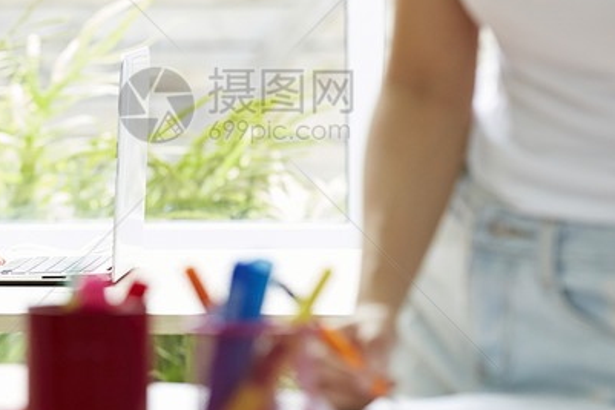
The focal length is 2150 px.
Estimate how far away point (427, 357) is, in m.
1.470
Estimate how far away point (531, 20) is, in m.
1.434
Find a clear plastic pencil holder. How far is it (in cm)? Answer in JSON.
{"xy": [255, 398], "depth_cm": 137.4}
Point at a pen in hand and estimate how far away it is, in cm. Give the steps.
Position in the image: (338, 340)
Endpoints: (275, 278), (384, 395)
Apparent size = √((384 - 275)² + (395 - 278)²) = 160 px
Real size ≈ 10.7 cm
Depth = focal length · real size / apparent size = 2150 · 10.7 / 160 = 143.8 cm
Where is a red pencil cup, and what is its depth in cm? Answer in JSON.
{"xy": [88, 386], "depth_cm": 140.1}
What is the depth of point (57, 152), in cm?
331.5
